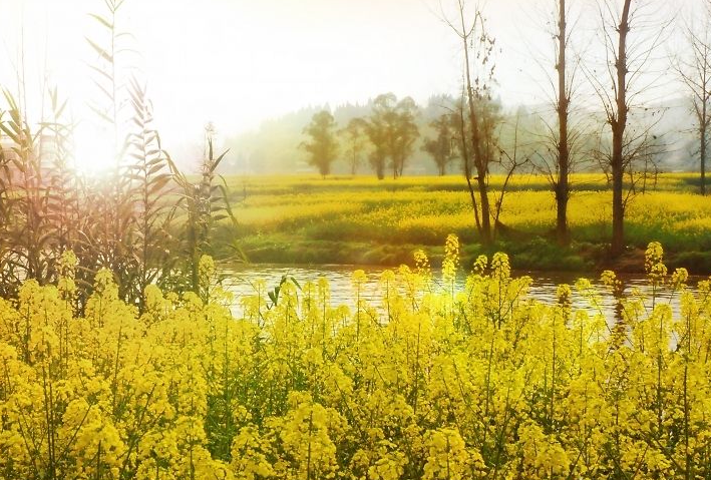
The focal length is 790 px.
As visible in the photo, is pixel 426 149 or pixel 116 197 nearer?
pixel 116 197

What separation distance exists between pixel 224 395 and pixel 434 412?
168 centimetres

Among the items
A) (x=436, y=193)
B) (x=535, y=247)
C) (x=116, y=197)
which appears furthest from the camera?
(x=436, y=193)

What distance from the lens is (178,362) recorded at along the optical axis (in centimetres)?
447

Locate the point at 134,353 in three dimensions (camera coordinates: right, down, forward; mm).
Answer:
(-1251, 643, 4465)

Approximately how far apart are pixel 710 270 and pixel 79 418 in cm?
1777

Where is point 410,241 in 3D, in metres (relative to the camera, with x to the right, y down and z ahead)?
(1.74, 0.03, 25.03)

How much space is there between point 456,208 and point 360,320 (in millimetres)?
23690

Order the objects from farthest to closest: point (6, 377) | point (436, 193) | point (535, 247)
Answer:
point (436, 193) > point (535, 247) > point (6, 377)

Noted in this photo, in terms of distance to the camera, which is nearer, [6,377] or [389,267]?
[6,377]

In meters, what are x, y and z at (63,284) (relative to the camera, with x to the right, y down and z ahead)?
(-2.17, 0.33, 5.85)

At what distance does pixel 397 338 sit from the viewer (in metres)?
6.08

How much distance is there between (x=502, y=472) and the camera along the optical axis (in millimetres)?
4176

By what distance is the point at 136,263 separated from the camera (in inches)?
287

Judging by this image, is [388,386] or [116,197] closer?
[388,386]

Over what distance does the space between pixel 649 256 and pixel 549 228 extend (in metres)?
16.9

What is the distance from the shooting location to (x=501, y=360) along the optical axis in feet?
19.7

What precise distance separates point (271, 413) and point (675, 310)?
8321 mm

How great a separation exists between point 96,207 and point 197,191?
97 cm

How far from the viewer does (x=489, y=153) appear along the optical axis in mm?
20795

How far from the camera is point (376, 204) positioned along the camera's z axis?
31.1 m

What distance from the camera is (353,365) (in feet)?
18.5

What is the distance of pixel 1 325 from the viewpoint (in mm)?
6024
